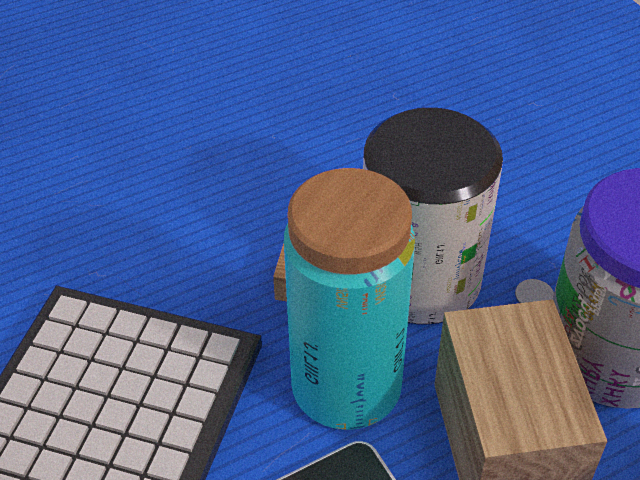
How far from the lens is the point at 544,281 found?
60.6 centimetres

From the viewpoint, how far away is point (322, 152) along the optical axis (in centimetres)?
68.5

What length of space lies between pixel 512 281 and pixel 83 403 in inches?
10.37

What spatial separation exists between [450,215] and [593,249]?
74 mm

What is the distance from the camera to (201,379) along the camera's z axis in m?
0.54

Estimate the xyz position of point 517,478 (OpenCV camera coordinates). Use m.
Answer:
(0.094, 0.113, 0.471)

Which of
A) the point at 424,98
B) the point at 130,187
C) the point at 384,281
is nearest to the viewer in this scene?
the point at 384,281

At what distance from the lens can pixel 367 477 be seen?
0.51 meters

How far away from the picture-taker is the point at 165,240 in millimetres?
631

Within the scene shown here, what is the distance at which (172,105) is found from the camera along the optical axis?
2.361ft

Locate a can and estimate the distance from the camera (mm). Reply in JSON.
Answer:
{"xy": [442, 201], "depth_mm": 504}

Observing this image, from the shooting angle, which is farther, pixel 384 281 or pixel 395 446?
pixel 395 446

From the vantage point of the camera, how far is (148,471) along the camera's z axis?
50.3 cm

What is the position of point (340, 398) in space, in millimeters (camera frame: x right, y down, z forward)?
(11, 81, 509)

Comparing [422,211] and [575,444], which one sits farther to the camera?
[422,211]

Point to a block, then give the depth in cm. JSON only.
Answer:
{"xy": [515, 396], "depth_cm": 47.3}

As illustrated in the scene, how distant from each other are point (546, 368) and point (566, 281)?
5.3 cm

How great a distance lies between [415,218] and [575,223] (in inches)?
3.21

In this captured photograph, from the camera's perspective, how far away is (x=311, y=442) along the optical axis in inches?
20.97
